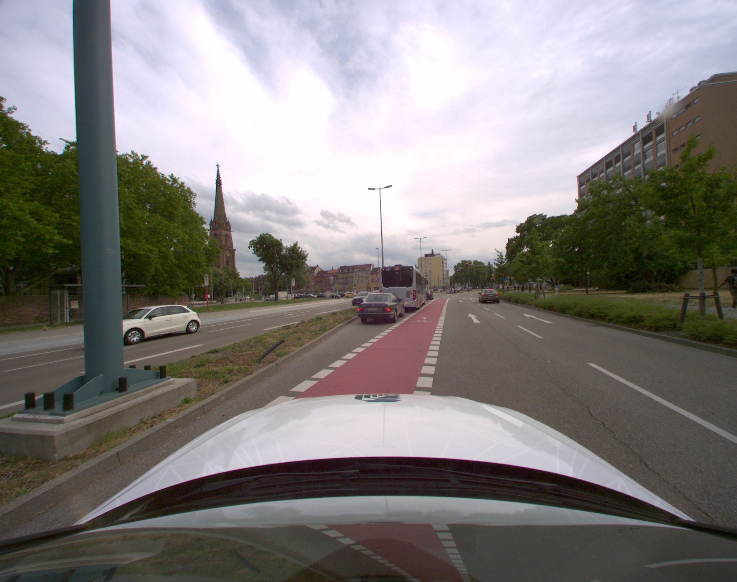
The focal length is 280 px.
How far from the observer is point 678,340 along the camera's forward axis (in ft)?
23.5

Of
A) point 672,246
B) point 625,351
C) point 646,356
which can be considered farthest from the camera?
point 672,246

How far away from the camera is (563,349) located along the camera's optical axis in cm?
667

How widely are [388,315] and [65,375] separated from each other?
383 inches

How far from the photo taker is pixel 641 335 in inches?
328

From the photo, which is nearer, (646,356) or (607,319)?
(646,356)

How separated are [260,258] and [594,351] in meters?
44.7

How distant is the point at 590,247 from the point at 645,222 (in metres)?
23.4

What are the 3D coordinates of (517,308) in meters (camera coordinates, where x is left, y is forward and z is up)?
(-10.87, 20.76, -1.40)

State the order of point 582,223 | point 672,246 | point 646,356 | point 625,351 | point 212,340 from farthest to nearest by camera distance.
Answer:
point 582,223, point 212,340, point 672,246, point 625,351, point 646,356

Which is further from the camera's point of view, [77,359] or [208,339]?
[208,339]

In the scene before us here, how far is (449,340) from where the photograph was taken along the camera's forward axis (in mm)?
8346

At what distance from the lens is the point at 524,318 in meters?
13.8

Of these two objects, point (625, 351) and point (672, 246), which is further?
point (672, 246)

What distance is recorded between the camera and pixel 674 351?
6.33 metres

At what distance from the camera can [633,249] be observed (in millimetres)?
25037

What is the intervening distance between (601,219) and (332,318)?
2879 centimetres

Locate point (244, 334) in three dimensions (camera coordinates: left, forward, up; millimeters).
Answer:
(5096, 10926, -1778)

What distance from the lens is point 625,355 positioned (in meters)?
6.07

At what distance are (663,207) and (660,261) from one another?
2349 cm

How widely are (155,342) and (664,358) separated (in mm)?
15210

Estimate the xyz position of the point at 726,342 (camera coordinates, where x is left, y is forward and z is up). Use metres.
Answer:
(-8.24, 6.44, -1.22)

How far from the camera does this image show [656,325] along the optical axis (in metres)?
8.56
